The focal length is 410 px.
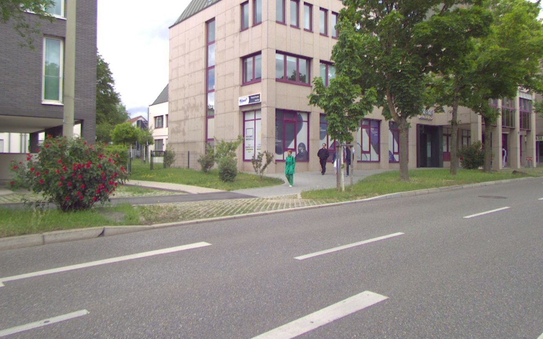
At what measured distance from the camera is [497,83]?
26.6 metres

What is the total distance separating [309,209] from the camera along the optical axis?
34.3ft

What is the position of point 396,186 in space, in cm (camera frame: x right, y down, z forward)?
(446, 56, 1564)

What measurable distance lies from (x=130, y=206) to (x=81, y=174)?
1783mm

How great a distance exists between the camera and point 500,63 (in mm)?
23016

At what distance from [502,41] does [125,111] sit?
61.1 m

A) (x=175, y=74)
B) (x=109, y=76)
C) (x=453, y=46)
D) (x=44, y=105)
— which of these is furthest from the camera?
(x=109, y=76)

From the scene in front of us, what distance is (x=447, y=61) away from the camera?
2048 cm

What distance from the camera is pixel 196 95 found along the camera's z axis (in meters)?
29.1

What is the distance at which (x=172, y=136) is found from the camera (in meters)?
31.9

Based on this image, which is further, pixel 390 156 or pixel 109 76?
pixel 109 76

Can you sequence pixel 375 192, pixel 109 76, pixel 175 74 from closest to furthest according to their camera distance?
pixel 375 192
pixel 175 74
pixel 109 76

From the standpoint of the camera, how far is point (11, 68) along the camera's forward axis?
14.6 metres

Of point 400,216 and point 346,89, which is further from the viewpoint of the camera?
point 346,89

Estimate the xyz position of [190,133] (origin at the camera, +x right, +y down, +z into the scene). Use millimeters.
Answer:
(-5901, -2564, 29814)

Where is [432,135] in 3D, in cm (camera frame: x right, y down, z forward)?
(1327, -275, 3605)

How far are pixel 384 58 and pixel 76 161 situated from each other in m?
13.9

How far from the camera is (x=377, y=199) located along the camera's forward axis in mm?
13154

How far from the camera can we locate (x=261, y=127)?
24.5m

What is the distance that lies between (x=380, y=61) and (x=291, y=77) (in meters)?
8.14

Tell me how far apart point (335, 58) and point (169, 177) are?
1065cm

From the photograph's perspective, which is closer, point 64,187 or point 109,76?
point 64,187

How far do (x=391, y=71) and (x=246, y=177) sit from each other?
8.14 metres
